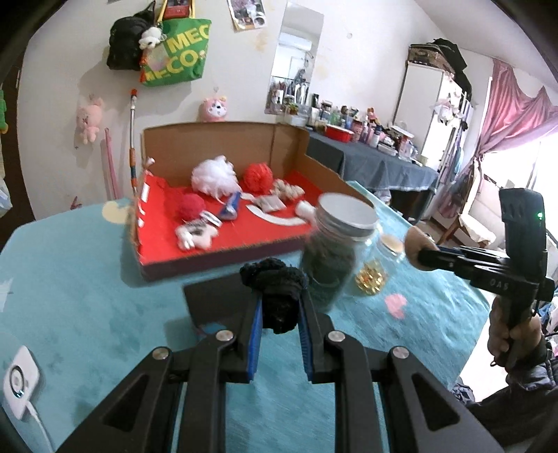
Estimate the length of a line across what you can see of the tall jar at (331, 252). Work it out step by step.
Actual span ≈ 5.6 cm
Edge pixels: (305, 245), (362, 262)
Span in the image = √((362 - 305)² + (262 - 245)²) = 59 px
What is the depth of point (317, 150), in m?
0.956
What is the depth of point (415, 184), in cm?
122.9
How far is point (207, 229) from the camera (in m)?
0.295
